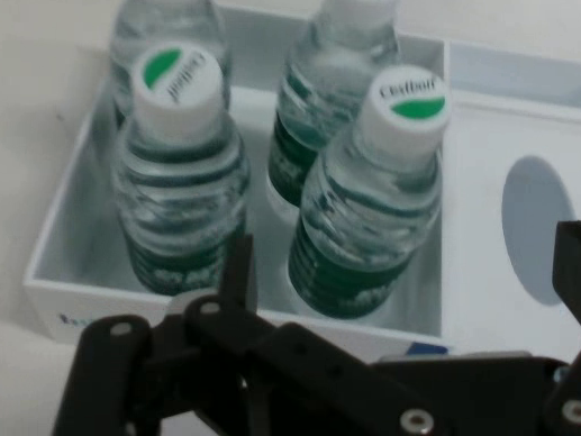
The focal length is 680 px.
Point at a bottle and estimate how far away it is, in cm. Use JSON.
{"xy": [181, 169], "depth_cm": 26.2}
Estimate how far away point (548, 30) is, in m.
0.546
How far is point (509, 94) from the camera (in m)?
0.447
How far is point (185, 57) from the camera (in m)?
0.243
